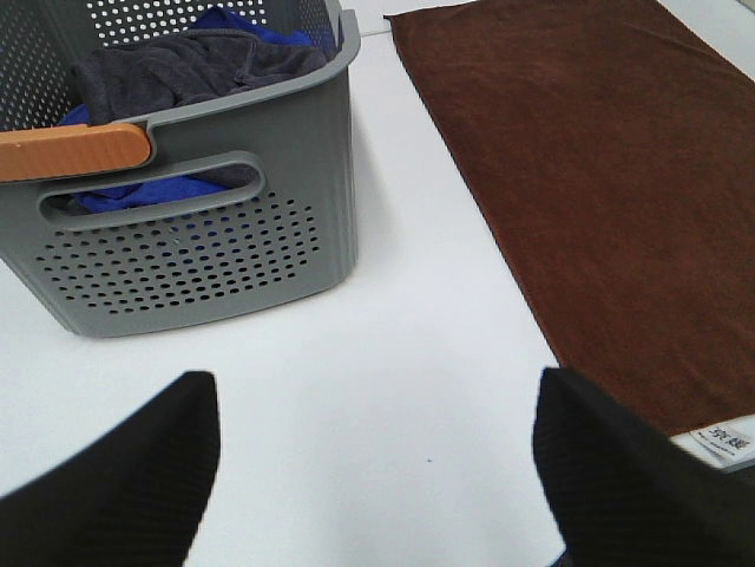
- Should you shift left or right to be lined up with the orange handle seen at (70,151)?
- It's left for the orange handle seen at (70,151).
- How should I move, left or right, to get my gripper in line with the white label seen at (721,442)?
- Looks like right.
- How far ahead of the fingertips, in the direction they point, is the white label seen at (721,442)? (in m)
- I'd say 0.190 meters.
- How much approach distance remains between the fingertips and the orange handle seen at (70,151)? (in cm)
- It's 18.4 centimeters.
